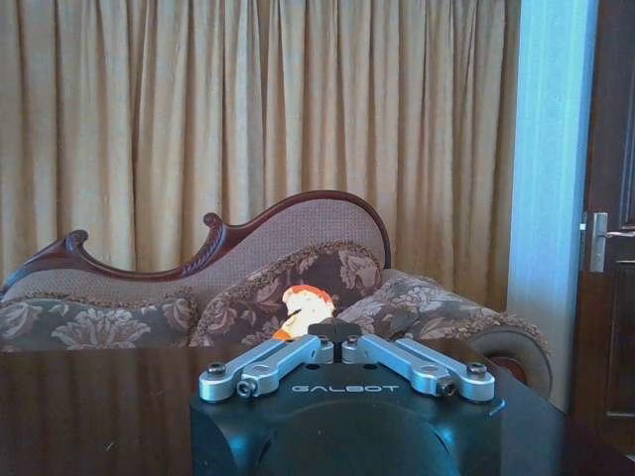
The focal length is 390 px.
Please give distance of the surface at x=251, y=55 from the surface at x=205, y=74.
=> 0.28 metres.
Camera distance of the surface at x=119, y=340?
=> 1.39 metres.
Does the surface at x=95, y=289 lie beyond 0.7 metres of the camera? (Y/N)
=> Y.
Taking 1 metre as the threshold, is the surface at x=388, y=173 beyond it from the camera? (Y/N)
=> Y.
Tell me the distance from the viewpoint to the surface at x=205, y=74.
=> 2.14 metres.
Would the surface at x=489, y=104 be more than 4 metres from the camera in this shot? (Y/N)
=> N.
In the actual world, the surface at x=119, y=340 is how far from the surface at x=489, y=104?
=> 2.40 metres.
